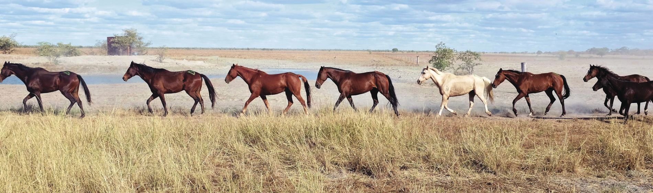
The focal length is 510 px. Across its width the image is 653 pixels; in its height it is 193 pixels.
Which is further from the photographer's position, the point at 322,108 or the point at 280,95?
the point at 280,95

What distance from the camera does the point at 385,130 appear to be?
7977mm

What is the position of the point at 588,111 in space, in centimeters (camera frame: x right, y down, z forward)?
(731, 43, 1433)

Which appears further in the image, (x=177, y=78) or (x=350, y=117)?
(x=177, y=78)

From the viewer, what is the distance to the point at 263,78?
481 inches

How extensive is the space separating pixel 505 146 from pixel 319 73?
5703 millimetres

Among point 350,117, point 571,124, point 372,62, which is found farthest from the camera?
point 372,62

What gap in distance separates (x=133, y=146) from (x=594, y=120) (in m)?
9.64

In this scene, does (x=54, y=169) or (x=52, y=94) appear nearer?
(x=54, y=169)

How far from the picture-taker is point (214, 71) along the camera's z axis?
1314 inches

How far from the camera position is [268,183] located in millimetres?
6059

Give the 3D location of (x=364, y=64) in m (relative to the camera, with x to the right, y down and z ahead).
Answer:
(3.54, -2.97, 47.53)

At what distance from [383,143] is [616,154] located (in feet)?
10.6

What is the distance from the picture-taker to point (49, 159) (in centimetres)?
616

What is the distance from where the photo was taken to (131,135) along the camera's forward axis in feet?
26.1

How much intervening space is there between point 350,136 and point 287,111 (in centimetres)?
500

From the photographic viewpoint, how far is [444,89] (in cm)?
1242

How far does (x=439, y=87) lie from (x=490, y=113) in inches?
53.6

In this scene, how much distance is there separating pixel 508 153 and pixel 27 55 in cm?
5145

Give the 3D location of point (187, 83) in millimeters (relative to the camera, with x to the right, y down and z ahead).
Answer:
(-3506, -335, 13008)

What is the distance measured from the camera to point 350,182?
6195 millimetres

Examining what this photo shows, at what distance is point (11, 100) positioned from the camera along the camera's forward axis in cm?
1647

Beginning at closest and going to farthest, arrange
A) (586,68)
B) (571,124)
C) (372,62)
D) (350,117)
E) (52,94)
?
(350,117) < (571,124) < (52,94) < (586,68) < (372,62)
